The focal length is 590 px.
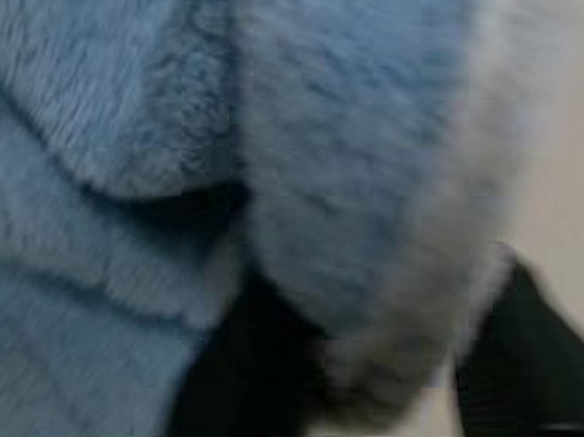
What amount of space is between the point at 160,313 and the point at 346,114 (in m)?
0.049

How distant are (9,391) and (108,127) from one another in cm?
4.2

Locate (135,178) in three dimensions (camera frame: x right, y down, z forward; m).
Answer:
(-0.020, -0.005, 0.077)

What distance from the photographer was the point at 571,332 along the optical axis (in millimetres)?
65

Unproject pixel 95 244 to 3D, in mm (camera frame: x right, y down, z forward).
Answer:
(-27, 4, 83)

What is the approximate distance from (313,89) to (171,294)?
46 millimetres

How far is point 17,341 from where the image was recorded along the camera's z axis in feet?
0.279

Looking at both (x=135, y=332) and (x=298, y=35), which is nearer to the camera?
(x=298, y=35)

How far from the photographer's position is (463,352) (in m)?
0.062

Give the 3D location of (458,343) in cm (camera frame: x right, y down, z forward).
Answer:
(1.7, 1.3, 6.1)

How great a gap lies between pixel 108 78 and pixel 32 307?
0.035 meters

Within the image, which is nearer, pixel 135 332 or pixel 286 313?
pixel 286 313

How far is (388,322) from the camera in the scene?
0.060 m

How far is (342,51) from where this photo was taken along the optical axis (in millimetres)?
55

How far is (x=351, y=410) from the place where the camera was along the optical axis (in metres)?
0.065

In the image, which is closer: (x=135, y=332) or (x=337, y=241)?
(x=337, y=241)

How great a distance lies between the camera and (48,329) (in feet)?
0.283

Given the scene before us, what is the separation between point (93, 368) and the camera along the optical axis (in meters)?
0.089

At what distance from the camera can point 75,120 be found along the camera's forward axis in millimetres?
74
